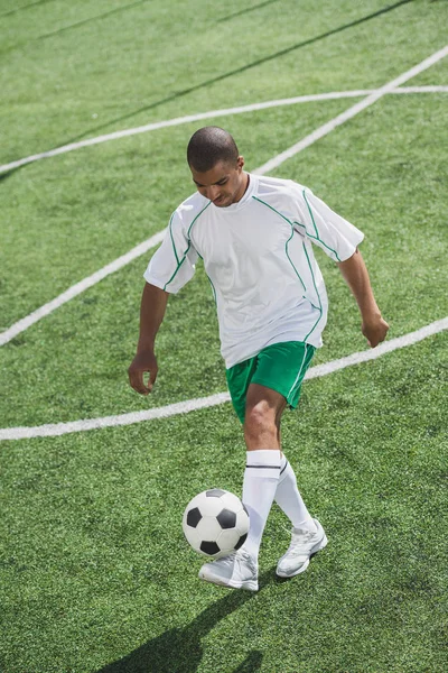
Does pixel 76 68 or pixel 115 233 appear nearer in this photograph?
pixel 115 233

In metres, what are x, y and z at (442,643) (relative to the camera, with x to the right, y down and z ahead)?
(0.95, 1.32, 7.52)

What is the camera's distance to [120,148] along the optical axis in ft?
64.4

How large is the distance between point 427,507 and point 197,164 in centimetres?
240

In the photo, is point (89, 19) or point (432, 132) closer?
point (432, 132)

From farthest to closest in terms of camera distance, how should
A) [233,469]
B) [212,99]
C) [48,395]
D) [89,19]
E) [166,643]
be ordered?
[89,19] → [212,99] → [48,395] → [233,469] → [166,643]

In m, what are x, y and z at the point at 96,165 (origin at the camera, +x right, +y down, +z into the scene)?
(-1.39, -1.87, 19.03)

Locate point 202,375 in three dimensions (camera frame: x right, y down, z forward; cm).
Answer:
(-15, 26, 1188)

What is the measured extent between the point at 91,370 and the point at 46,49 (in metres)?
16.5

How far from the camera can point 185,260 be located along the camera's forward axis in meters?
8.66

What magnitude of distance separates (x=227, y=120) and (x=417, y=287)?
7.36 metres

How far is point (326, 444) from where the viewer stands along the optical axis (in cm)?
1021

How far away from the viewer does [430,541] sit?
861cm

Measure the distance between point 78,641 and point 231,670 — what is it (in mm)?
913

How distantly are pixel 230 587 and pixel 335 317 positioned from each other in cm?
529

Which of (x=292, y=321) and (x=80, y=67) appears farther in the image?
(x=80, y=67)

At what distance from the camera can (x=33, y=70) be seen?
86.1ft

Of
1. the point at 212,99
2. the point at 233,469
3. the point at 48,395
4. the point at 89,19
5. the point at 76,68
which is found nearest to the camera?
the point at 233,469

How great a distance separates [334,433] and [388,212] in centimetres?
505

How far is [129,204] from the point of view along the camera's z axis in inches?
671

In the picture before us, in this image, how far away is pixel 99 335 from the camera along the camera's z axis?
1318 cm

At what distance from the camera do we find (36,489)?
1026cm

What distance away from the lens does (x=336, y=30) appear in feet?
79.5
